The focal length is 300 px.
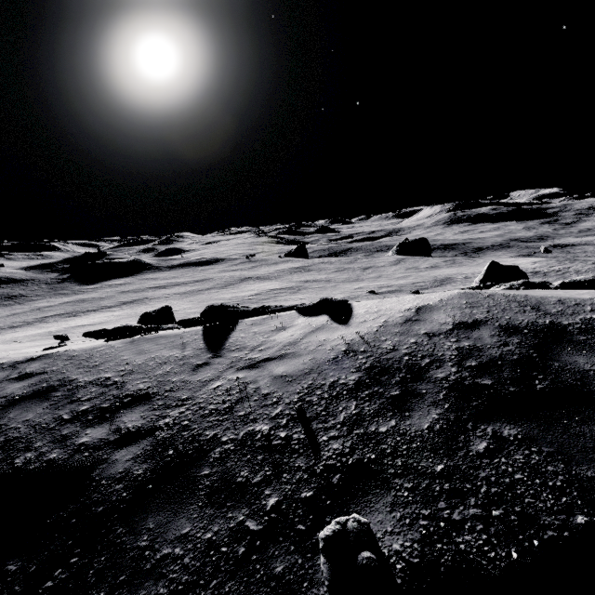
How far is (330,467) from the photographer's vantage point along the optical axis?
3342 mm

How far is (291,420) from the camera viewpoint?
4.11 metres

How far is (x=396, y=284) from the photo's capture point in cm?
5394

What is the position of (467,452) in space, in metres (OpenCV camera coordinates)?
(1.83, 1.67, 3.22)

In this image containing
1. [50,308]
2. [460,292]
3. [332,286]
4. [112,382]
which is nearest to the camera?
[112,382]

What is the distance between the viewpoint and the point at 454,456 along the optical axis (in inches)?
126

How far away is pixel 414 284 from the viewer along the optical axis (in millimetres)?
52312

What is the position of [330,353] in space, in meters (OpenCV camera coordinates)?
(0.61, 1.03, 5.46)

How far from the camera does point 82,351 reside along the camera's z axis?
24.6ft

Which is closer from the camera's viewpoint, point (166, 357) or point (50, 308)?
point (166, 357)

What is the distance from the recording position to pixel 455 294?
6723 mm

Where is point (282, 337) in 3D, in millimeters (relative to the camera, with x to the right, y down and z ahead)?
(-367, 945, 7117)

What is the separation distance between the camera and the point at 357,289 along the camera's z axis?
52.2 metres

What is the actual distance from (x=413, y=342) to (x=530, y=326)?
1999mm

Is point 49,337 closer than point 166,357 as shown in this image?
No

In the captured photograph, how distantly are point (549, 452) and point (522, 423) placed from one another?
0.39m

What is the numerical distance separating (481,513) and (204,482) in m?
2.86

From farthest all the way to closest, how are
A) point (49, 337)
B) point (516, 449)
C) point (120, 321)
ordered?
point (120, 321), point (49, 337), point (516, 449)

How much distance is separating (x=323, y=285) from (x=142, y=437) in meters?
55.3

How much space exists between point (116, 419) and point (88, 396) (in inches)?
47.4

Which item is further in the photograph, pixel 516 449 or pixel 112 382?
pixel 112 382

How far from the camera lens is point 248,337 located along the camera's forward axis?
7406mm

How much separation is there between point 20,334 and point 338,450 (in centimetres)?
5750
